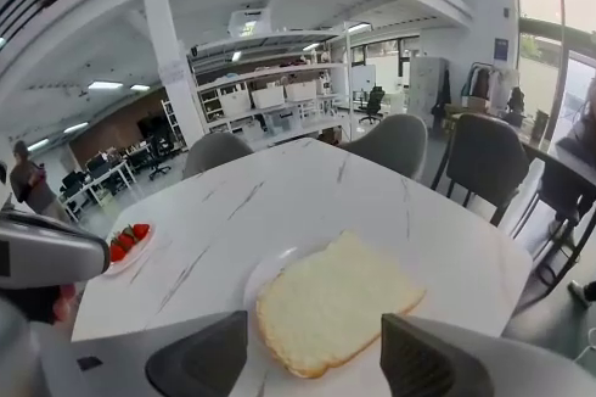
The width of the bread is 9.8 centimeters.
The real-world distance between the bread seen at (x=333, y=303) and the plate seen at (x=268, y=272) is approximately 8.7 centimeters.
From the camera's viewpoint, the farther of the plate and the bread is the plate.
